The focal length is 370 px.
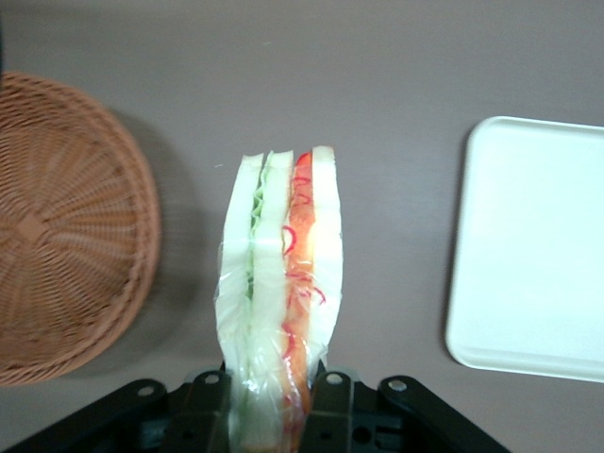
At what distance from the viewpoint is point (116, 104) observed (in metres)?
0.39

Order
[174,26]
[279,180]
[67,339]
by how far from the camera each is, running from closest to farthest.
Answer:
[279,180] < [67,339] < [174,26]

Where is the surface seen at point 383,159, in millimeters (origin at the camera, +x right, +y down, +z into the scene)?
(84, -76, 388)

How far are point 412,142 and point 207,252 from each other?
248 mm

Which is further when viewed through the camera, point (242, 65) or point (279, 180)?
point (242, 65)

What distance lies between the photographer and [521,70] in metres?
0.39

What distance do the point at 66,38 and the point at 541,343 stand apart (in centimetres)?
60.3

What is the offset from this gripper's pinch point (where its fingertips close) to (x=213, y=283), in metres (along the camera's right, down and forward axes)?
(-0.085, 0.003, 0.227)

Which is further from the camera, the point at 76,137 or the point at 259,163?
the point at 76,137

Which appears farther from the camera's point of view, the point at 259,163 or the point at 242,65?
the point at 242,65

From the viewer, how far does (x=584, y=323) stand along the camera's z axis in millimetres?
386

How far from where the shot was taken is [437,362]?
39.1 centimetres

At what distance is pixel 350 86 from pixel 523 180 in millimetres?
208

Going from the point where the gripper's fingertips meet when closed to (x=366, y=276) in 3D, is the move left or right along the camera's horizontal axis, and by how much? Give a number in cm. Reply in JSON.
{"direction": "right", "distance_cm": 7.8}

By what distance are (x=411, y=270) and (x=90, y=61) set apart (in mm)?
411

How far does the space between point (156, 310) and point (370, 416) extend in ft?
1.11

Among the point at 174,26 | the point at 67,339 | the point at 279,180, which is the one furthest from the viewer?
the point at 174,26

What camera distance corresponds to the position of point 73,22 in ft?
1.28

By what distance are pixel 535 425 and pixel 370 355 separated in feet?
0.63

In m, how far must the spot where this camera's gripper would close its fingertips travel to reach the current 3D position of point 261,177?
0.08

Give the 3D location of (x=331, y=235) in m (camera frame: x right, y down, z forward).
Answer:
(0.011, 0.002, 0.148)

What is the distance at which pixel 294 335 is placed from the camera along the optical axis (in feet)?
0.41

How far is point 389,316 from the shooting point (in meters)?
0.39

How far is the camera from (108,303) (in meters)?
0.38

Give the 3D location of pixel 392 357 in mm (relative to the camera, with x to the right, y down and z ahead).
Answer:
(94, 135, 392)

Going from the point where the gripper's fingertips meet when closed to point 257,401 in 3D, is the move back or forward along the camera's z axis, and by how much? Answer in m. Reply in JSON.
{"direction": "back", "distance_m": 0.048}

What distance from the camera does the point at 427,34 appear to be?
386 mm
